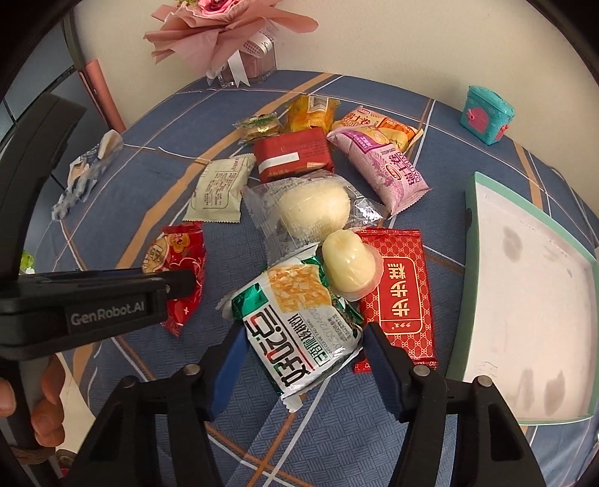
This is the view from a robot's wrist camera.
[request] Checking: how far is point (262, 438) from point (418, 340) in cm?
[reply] 12.7 cm.
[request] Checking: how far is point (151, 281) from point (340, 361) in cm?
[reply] 9.6 cm.
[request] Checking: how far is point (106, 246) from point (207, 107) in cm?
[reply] 31.6 cm.
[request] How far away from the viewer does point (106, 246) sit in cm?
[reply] 21.0 cm.
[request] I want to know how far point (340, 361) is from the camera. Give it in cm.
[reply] 10.8 cm.
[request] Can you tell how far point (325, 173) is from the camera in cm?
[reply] 18.7 cm.
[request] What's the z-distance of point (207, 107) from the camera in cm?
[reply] 34.2 cm.
